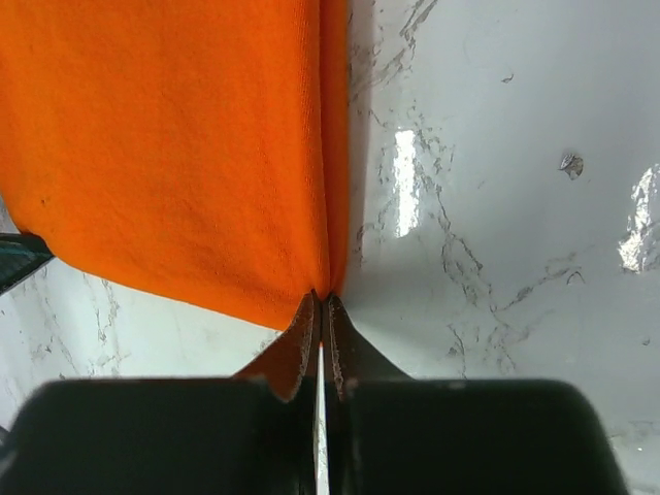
Q1. Is point (429, 263) nearer the camera than point (101, 25), or is it the reverse? Use a full sentence.
A1. Between point (429, 263) and point (101, 25), the lens is nearest to point (429, 263).

Q2. Point (625, 323) is how far from point (324, 89)? In inches, please. Use a full sentence.
A2. The Euclidean distance from point (324, 89) to point (625, 323) measures 4.1 inches.

Q3. Could you check which is nearer to the camera, point (531, 375) or point (36, 65)? Use a full sentence.
A3. From the camera's viewpoint, the closer of point (531, 375) and point (36, 65) is point (531, 375).

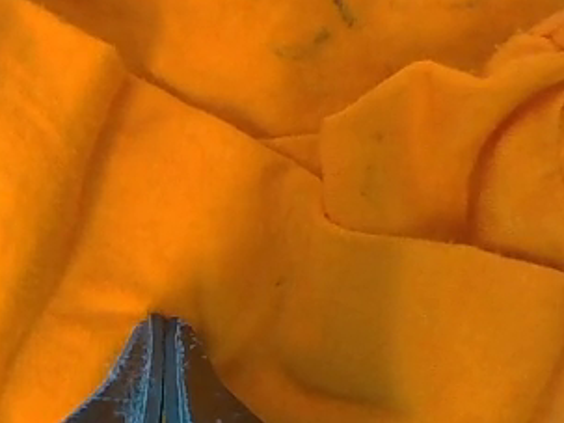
Q4. Point (442, 252) is how far from point (200, 360)? In inches, please. Use a full sentence.
A4. The Euclidean distance from point (200, 360) to point (442, 252) measures 1.9 inches.

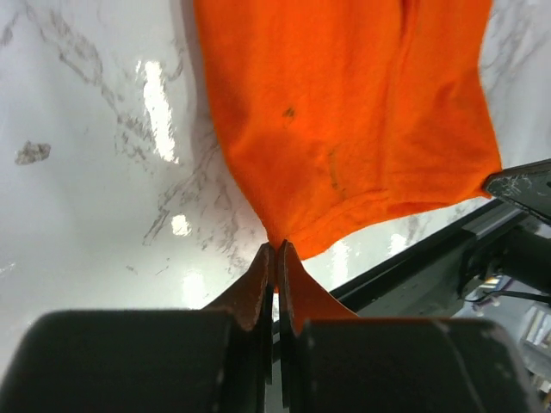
Q5. Point (221, 231) is how far from point (53, 236)? In inches, please. Use a full sentence.
A5. The Euclidean distance from point (53, 236) to point (221, 231) measures 2.9 inches.

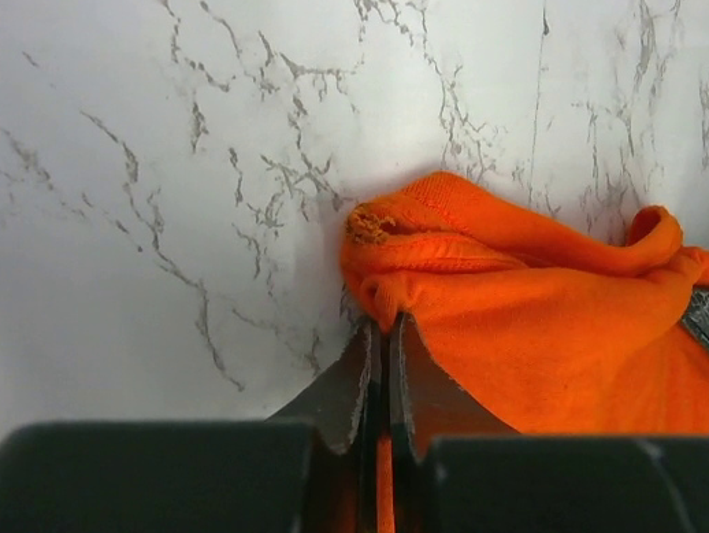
Q6. Point (293, 218) is how far from point (262, 174)? In inches, please. Use a full sentence.
A6. The Euclidean distance from point (262, 174) to point (293, 218) measures 0.5 inches.

